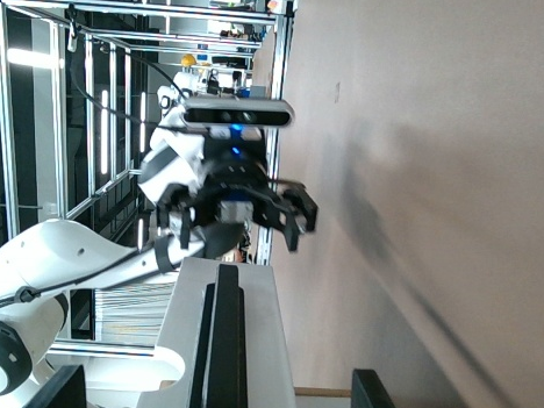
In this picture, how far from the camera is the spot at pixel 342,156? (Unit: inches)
From the viewpoint of this photo, the spot at pixel 342,156 is 24.3 inches away.
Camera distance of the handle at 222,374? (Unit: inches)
The depth of the handle at 222,374 is 8.1 inches.
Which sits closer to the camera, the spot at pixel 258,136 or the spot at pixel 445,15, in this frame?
In this photo, of the spot at pixel 258,136 and the spot at pixel 445,15, the one closer to the camera is the spot at pixel 445,15.
